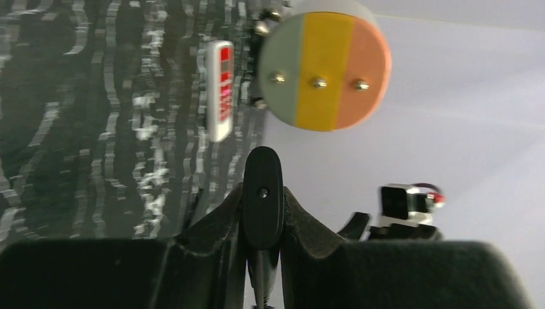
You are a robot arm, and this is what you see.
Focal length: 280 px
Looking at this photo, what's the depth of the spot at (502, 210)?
The depth is 70.3 centimeters.
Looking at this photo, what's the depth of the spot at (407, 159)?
The depth is 75.8 centimeters.
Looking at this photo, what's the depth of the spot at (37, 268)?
The depth is 3.2 centimeters.
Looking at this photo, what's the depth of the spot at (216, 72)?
The depth is 35.1 centimeters.
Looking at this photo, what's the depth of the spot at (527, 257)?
The depth is 69.3 centimeters.
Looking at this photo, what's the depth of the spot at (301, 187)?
The depth is 82.4 centimeters.
